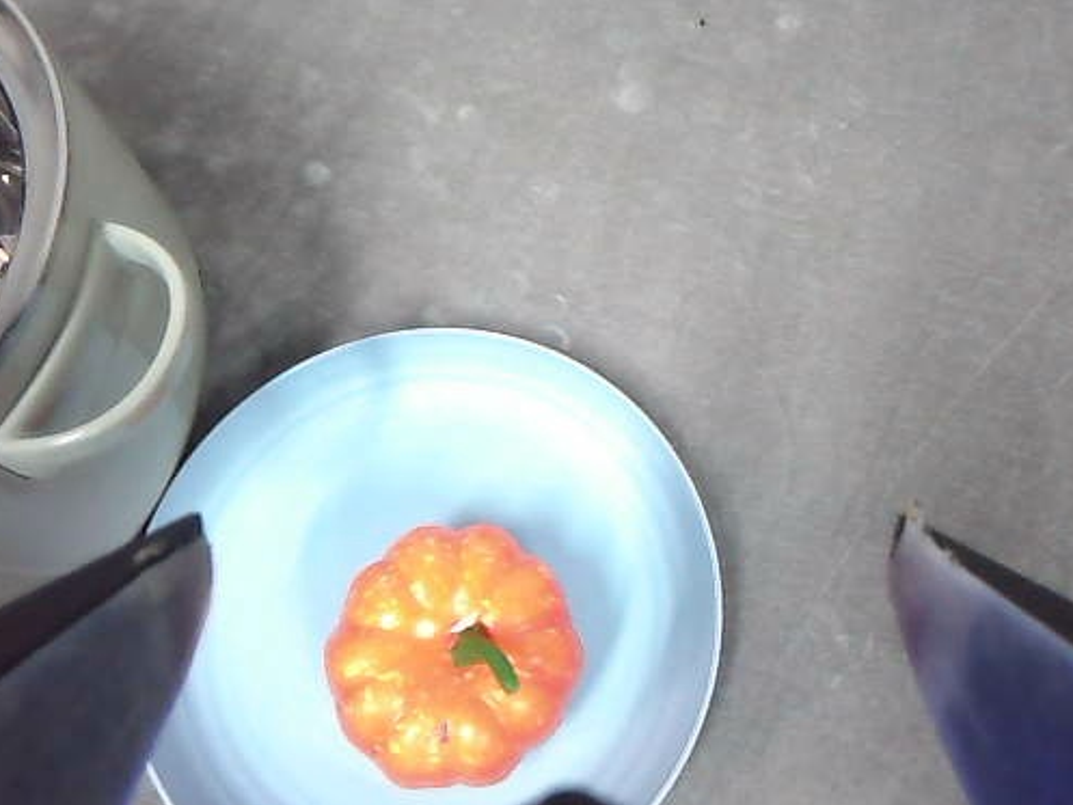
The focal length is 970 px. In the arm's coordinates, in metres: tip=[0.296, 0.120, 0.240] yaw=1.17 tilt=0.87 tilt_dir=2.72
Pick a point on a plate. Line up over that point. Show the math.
Plate: at (560, 488)
Going straight down, the gripper lands at: (535, 727)
Offset right in the image: about 0.008 m
Offset up in the image: about 0.090 m
Image right, in the arm's axes = (cos(yaw), sin(yaw)) = (cos(1.17), sin(1.17)) = (0.390, 0.921)
Image up, in the arm's axes = (-sin(yaw), cos(yaw)) = (-0.921, 0.390)
Move = offset right * image right + offset up * image up = 0.008 * (0.390, 0.921) + 0.090 * (-0.921, 0.390) = (-0.080, 0.042) m
Target = tip + move = (0.296, 0.120) + (-0.080, 0.042) = (0.216, 0.162) m
Distance to move = sqrt((-0.080)^2 + 0.042^2) = 0.090 m
Lined up to begin with (within 0.02 m)? 0.090 >= 0.02, so no
